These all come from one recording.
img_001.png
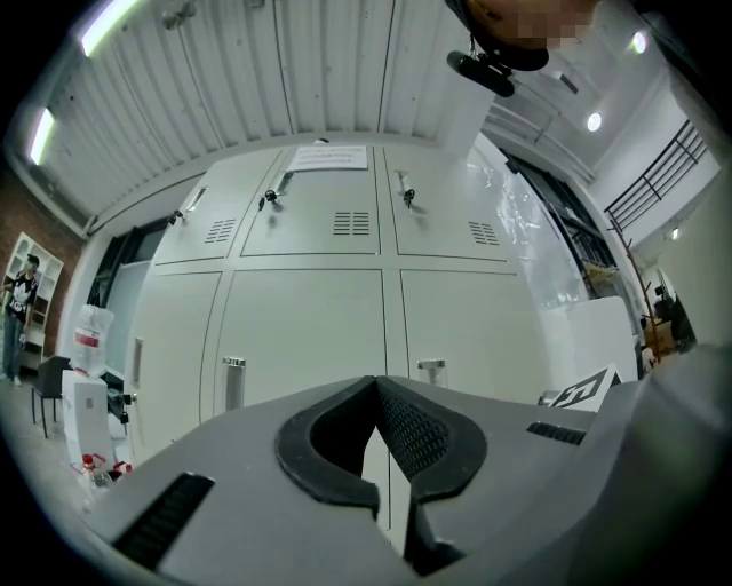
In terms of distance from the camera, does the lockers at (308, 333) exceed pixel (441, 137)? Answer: no
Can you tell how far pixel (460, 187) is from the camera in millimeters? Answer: 397 millimetres
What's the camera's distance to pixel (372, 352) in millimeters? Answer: 233 millimetres
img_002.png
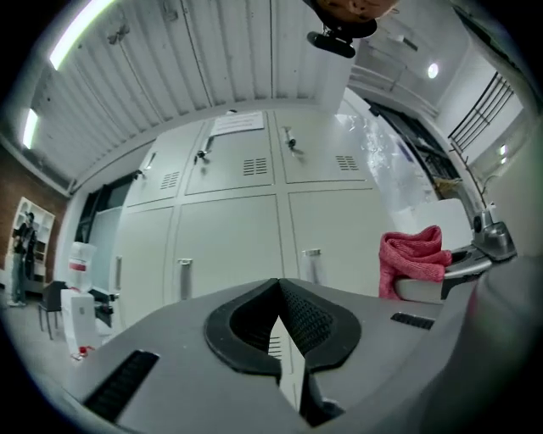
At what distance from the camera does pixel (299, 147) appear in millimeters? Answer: 389 millimetres
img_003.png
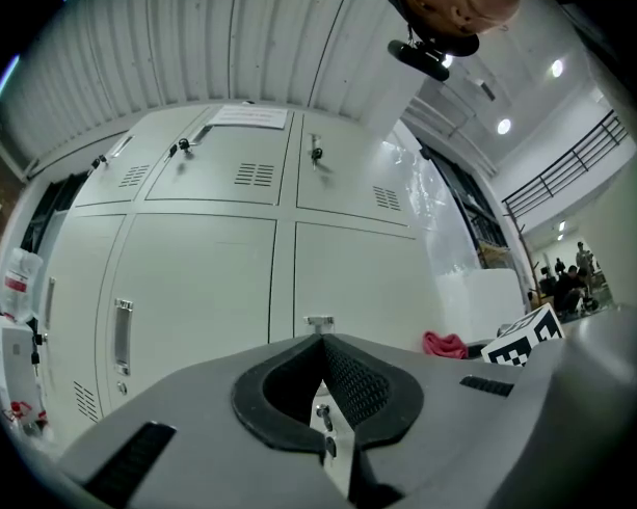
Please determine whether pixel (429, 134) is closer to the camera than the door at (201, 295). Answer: no
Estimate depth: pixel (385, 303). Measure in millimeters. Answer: 239 millimetres
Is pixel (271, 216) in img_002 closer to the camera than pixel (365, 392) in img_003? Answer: no
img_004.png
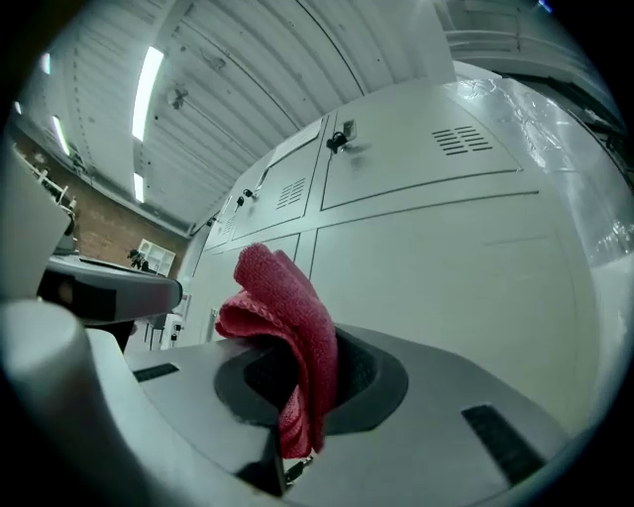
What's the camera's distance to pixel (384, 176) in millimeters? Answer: 169 millimetres
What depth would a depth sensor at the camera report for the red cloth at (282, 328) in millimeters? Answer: 67 millimetres
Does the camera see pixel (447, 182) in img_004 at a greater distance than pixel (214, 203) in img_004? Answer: no
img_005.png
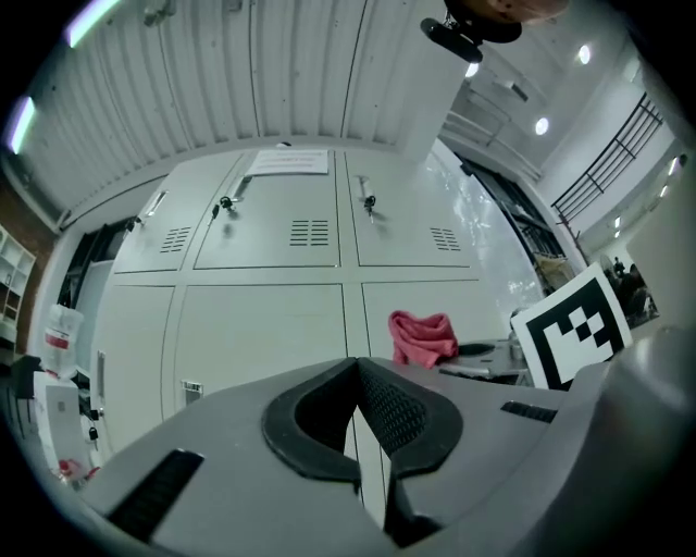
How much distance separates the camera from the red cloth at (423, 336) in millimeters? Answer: 141 millimetres
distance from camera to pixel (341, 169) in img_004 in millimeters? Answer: 224 millimetres
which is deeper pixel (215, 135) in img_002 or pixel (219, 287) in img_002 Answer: pixel (215, 135) in img_002
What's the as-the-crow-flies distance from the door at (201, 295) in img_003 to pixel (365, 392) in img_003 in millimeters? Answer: 209 millimetres
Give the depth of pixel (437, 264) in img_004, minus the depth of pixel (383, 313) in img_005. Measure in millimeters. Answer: -139 millimetres
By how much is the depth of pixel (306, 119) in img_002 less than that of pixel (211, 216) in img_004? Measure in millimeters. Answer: 2303 millimetres
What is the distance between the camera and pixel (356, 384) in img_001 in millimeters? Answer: 96 millimetres
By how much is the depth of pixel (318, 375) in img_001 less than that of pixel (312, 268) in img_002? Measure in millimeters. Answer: 38 millimetres
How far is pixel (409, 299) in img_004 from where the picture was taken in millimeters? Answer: 106 millimetres
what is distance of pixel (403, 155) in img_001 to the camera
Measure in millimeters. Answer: 439 millimetres
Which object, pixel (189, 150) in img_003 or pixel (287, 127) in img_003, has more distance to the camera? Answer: pixel (287, 127) in img_003
